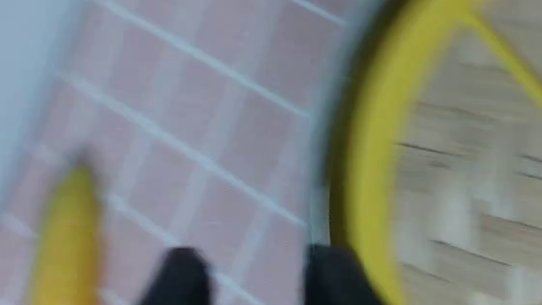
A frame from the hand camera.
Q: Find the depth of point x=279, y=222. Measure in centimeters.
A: 44.4
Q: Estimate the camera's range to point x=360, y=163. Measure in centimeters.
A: 34.5
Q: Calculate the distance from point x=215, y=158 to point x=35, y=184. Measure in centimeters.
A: 9.4
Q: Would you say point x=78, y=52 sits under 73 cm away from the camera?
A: Yes
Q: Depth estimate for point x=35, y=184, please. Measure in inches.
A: 17.9
